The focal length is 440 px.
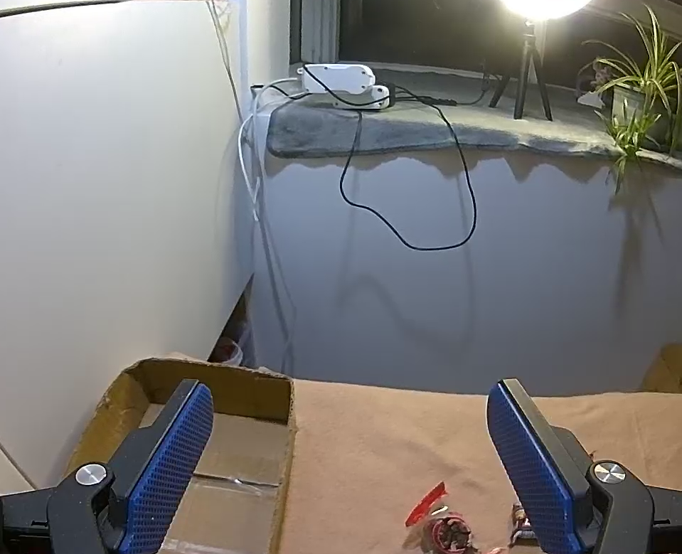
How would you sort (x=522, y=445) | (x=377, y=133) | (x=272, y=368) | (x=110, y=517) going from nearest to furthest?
(x=110, y=517) → (x=522, y=445) → (x=377, y=133) → (x=272, y=368)

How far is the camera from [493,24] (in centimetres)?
121.7

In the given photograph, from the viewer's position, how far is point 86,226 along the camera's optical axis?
1.134ft

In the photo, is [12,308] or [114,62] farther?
[114,62]

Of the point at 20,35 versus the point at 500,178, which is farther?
the point at 500,178

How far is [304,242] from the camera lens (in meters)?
0.829

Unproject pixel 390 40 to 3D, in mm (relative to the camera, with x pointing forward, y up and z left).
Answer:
(1295, 785, -163)

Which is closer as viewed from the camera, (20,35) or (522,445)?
(522,445)

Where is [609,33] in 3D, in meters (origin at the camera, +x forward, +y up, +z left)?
(1.136, 0.846, -0.933)

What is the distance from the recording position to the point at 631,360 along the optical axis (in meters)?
0.864

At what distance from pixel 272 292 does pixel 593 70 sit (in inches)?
50.69

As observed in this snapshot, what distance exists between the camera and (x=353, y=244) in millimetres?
817

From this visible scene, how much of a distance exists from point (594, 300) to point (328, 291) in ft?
1.834

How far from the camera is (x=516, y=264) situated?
0.786m

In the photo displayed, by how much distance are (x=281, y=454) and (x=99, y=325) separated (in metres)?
0.214

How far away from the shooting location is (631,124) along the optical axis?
572 mm

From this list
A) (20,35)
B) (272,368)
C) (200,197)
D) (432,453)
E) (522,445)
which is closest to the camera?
(522,445)

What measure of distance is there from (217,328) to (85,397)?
34.7 centimetres

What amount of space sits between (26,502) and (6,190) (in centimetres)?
27.0

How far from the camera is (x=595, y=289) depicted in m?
0.786

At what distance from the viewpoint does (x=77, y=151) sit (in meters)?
0.317

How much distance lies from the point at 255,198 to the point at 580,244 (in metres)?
0.621

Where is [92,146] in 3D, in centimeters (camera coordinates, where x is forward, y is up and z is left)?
(33.6, 11.7, 22.6)
